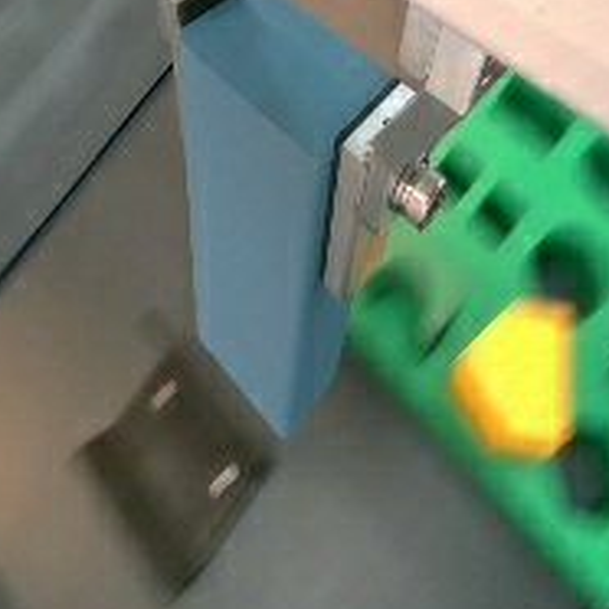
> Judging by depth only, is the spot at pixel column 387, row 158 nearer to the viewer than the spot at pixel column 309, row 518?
yes
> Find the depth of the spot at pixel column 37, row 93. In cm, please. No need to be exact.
45
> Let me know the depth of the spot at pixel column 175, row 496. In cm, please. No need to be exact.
41
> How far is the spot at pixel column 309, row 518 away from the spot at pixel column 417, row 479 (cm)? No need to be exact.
9
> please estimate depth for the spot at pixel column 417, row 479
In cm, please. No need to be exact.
41
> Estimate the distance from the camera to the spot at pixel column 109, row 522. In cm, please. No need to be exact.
42
